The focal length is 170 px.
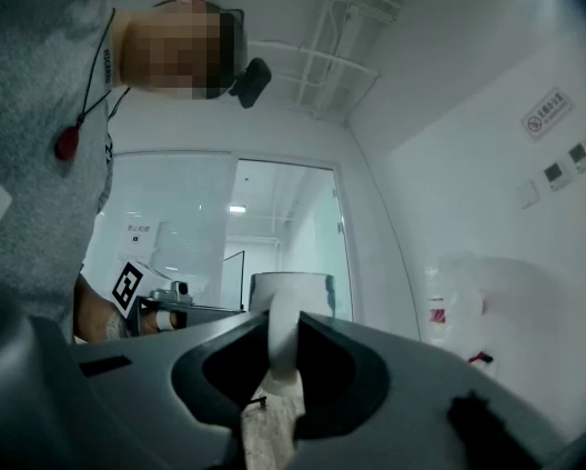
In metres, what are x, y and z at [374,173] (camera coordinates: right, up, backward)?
(0.713, 0.524, -1.327)

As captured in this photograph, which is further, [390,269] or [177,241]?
[390,269]

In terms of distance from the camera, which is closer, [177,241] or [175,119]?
[177,241]

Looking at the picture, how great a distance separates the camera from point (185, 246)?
100.5 cm

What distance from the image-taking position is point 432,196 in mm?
809

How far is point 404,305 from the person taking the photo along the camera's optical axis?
969mm

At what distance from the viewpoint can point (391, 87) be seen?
0.998 meters

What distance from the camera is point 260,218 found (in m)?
4.393

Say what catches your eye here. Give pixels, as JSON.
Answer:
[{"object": "handle", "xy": [281, 345]}]

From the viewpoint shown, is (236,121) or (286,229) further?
(286,229)

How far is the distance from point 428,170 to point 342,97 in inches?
59.63

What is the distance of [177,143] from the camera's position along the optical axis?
4.129 ft

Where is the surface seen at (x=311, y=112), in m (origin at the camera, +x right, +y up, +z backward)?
(0.231, 1.459, -1.723)

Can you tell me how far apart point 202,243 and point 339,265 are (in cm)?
105.8

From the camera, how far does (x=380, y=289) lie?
3.783 ft

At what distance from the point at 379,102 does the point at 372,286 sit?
157.7 cm

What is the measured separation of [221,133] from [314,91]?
1230 millimetres

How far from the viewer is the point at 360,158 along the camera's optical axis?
5.013ft
